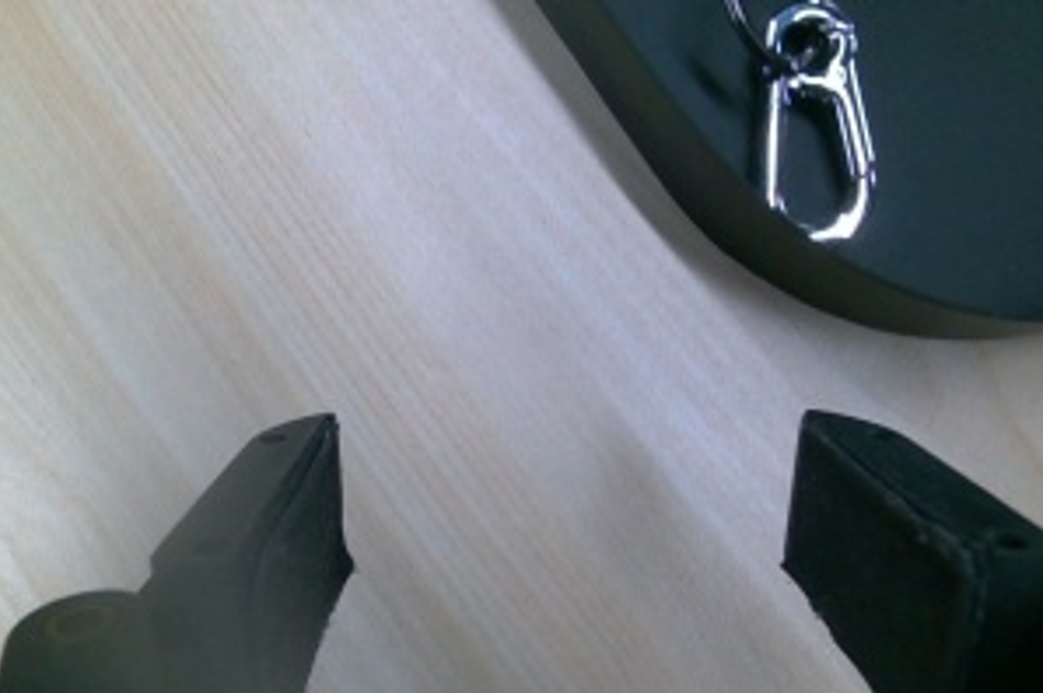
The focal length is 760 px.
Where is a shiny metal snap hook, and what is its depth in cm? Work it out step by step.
Pixel: (824, 71)
Edge pixels: (764, 120), (866, 120)
Size in the image = 866 - 764 = 102 px
Physical size ≈ 2.1 cm
Depth = focal length · physical size / size in the image = 760 · 2.1 / 102 = 15.6 cm
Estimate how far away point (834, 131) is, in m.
0.156
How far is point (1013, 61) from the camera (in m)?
0.155
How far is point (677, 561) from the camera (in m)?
0.155
